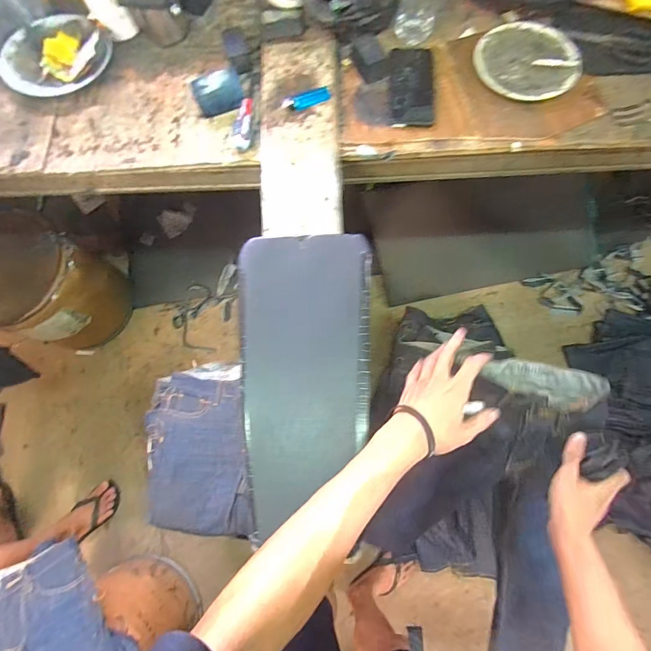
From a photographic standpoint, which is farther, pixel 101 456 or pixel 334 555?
pixel 101 456

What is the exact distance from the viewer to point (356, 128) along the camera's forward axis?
65.5 cm

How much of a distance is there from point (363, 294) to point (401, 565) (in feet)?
3.536

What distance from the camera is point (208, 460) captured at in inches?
32.49

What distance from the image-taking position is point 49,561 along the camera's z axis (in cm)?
84.9

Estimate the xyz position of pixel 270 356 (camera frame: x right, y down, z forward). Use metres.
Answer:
(-0.081, 0.045, 0.546)

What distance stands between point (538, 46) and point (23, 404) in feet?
5.988

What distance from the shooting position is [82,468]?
1322 millimetres

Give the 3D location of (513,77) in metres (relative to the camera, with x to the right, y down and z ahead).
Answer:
(0.332, -0.438, 0.664)

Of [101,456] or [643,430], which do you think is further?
[101,456]

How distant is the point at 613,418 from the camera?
1.236m

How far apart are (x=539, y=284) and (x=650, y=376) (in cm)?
45.6

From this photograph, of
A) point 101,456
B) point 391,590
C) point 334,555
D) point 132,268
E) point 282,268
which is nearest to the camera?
point 334,555

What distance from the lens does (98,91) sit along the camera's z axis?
701 mm

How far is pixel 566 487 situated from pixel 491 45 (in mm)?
739

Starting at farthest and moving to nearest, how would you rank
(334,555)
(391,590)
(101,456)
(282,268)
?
(101,456)
(391,590)
(282,268)
(334,555)

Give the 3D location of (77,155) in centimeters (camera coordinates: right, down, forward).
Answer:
(-43.6, -29.9, 65.9)

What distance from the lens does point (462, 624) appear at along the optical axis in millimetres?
1188

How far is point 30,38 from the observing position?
716 mm

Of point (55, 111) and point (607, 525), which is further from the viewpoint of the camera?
point (607, 525)

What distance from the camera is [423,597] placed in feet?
3.916

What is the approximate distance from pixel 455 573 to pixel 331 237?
1.218 metres

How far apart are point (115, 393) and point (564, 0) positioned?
168.0cm
